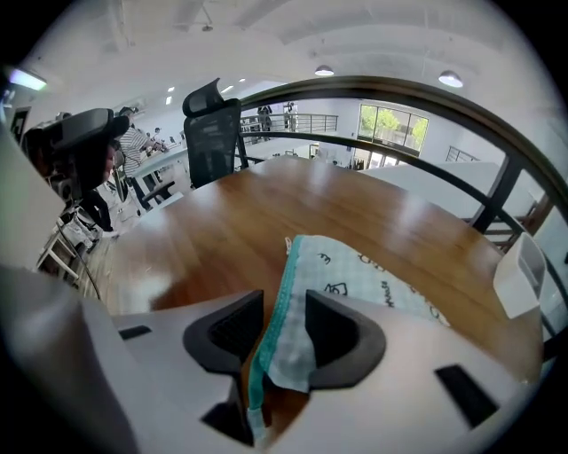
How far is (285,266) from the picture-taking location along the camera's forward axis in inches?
6.04

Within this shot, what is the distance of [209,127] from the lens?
24.68 inches

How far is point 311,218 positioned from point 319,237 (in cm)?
4.5

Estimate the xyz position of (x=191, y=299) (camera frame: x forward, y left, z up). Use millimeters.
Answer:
(125, 106, -88)

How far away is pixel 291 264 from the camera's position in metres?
0.148

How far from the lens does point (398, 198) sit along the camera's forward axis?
0.779 ft

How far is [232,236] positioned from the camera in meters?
0.195

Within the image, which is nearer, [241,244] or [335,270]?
[335,270]

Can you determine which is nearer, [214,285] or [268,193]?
[214,285]

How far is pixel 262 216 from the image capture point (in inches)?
8.74

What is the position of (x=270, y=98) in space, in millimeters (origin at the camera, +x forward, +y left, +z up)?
(507, 59, 603)

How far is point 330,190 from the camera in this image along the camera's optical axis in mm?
269

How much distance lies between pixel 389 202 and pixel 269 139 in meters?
5.291

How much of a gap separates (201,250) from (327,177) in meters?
0.307

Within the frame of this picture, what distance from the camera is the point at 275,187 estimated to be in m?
0.293

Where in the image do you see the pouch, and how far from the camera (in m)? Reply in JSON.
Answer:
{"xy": [355, 275], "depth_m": 0.128}

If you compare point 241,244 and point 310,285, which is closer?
point 310,285

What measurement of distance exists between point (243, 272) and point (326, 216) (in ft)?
0.484
